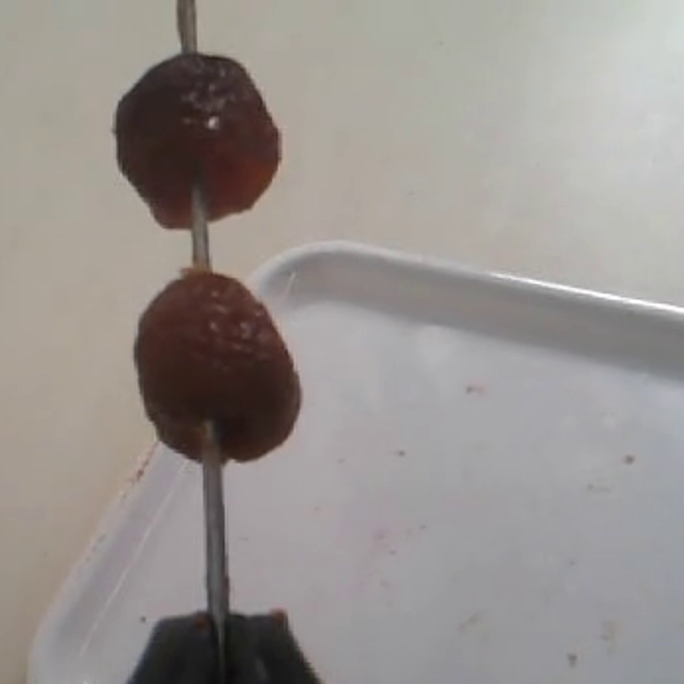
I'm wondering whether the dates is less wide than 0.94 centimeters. No
